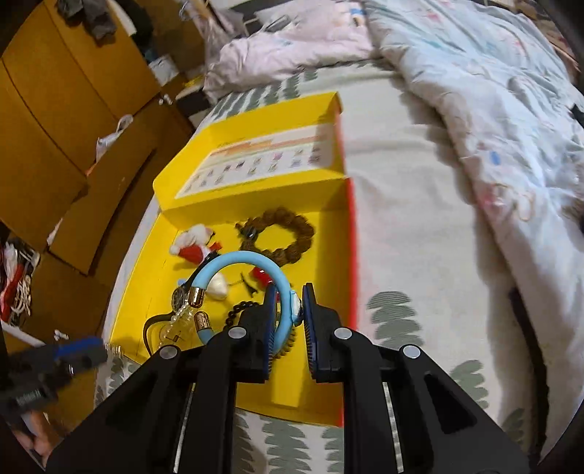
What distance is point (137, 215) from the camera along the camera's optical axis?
38.90 inches

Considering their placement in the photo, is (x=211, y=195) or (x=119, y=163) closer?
(x=211, y=195)

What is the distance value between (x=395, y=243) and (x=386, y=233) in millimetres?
18

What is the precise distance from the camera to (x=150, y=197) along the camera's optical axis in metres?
1.077

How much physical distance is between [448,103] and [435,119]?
8.4 centimetres

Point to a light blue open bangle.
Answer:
[241,264]

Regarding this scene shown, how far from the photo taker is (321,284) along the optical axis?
0.241 metres

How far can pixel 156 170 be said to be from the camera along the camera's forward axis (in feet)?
3.620

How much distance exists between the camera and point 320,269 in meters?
0.253

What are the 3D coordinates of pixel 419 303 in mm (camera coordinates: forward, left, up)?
(198, -135, -71)

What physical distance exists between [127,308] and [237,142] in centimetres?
40.2

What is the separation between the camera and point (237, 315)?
24.7 cm

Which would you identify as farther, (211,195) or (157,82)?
(157,82)

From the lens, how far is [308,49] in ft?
1.893

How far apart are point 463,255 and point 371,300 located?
0.415 ft

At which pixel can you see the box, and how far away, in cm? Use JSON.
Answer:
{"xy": [321, 401], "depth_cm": 16.7}

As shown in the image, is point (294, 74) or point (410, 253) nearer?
point (410, 253)

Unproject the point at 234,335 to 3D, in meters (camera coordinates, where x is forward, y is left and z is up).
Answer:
(0.077, 0.020, -0.038)

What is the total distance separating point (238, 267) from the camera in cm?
29.3
